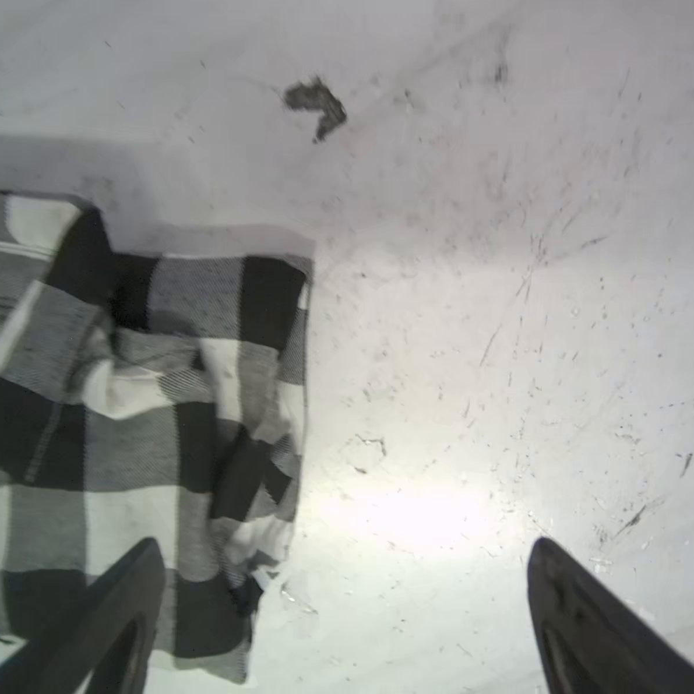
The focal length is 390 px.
forward distance from fingertips along the approach axis to the checked shirt @ 41,419:
7.3 centimetres
the checked shirt @ 41,419 side relative to gripper (left/right):
left
